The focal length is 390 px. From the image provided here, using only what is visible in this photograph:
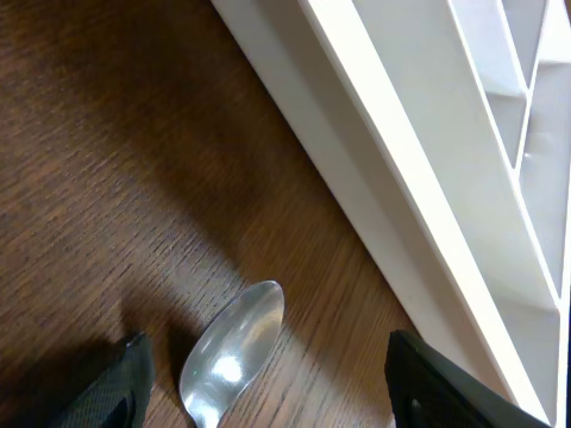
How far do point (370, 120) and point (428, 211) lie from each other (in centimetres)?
3.5

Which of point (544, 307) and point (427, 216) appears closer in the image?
point (427, 216)

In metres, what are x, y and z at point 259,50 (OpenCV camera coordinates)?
(-0.008, -0.053, 0.126)

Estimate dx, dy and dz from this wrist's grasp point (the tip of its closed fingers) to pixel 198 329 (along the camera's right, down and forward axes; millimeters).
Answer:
(-21, 0, 16)

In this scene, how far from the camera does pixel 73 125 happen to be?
92 millimetres

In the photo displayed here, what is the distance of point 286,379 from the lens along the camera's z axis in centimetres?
13.5

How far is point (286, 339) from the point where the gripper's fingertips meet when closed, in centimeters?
4.3

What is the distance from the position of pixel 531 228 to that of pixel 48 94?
22.3cm

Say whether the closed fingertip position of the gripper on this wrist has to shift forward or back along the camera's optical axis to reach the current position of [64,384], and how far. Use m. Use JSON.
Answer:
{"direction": "back", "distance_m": 0.030}

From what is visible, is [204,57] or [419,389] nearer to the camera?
[419,389]

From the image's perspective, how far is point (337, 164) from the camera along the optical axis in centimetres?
14.2

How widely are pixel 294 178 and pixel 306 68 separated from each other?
0.046 meters

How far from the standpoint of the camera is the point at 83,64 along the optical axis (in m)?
0.096

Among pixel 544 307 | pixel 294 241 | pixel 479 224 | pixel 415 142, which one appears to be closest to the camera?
pixel 415 142

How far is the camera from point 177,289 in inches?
4.25

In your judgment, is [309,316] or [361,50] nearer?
[361,50]

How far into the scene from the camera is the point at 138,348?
0.089 meters

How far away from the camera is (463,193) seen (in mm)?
203

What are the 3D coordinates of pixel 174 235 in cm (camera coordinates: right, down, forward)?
(-3.2, 0.6, 10.9)

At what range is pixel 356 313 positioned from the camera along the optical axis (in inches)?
6.66

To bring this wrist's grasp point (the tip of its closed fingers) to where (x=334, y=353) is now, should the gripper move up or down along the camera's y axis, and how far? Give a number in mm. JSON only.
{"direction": "down", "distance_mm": 22}

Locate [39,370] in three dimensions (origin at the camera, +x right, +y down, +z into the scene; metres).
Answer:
(-0.054, 0.034, 0.082)

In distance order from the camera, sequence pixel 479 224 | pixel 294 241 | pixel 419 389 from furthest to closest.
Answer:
1. pixel 479 224
2. pixel 294 241
3. pixel 419 389

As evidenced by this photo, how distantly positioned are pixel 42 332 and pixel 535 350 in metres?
0.245

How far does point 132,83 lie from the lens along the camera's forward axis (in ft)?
0.344

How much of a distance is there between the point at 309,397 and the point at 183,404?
54 mm

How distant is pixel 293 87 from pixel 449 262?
75 millimetres
